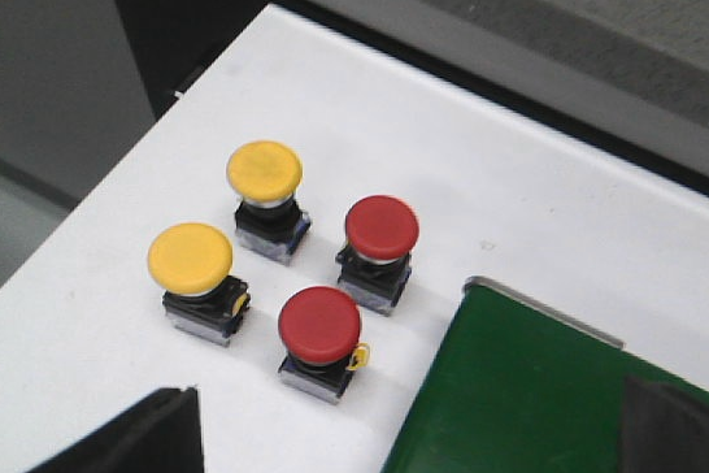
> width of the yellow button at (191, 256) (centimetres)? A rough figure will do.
Looks like 4 centimetres.
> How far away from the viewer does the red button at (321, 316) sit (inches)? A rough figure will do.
11 inches.
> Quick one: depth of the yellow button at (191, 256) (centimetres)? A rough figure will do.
It's roughly 30 centimetres from the lens.
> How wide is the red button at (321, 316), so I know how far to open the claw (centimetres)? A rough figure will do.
Maybe 4 centimetres.
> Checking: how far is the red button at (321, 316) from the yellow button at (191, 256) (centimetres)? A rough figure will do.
The distance is about 7 centimetres.
